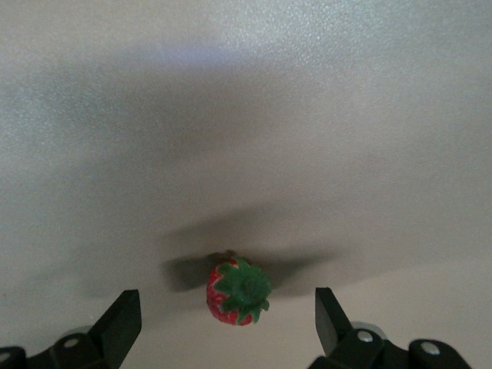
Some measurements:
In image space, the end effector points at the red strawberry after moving up.
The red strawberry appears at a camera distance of 145 mm.
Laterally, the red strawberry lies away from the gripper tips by 6 mm to the right.
